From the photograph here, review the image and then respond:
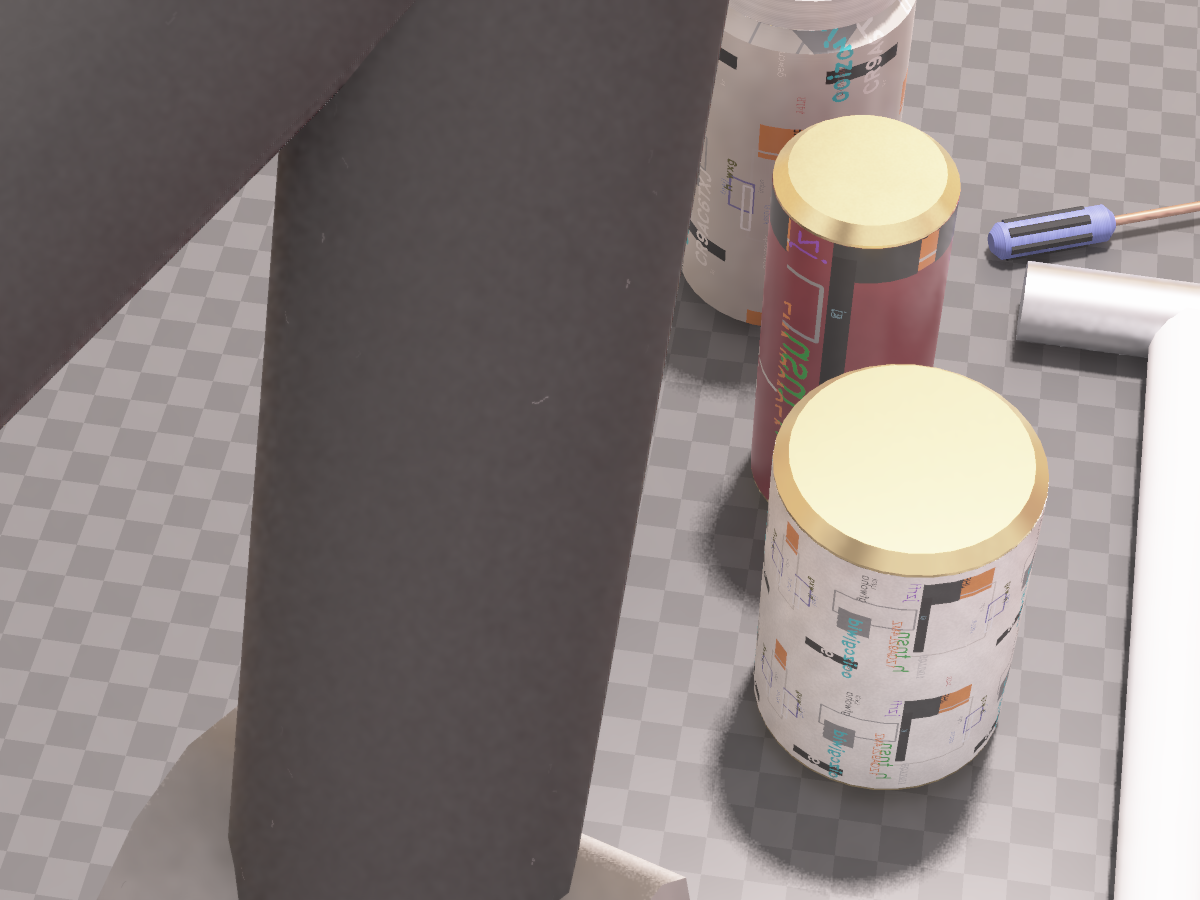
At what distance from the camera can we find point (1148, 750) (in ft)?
2.407

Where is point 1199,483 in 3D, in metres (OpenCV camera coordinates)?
(0.185, 0.010, 0.796)

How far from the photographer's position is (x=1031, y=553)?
2.278 feet

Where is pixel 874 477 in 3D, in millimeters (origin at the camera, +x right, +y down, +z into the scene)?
(73, 7, 686)

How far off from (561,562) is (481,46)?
0.103 metres

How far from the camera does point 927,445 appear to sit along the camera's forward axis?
69.3cm

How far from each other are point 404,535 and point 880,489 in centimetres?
26.2

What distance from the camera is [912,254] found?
720 mm

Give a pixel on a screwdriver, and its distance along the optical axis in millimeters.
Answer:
(1067, 229), 886 millimeters

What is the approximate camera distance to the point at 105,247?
39.1 centimetres

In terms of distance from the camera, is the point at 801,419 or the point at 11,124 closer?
the point at 11,124

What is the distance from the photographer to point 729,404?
2.785 ft

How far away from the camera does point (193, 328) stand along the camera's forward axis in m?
0.870

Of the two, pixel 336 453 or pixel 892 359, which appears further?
pixel 892 359

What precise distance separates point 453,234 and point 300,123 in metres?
0.030

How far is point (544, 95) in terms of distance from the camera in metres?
0.397

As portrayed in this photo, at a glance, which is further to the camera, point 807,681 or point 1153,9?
point 1153,9

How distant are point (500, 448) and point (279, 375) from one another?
0.044m
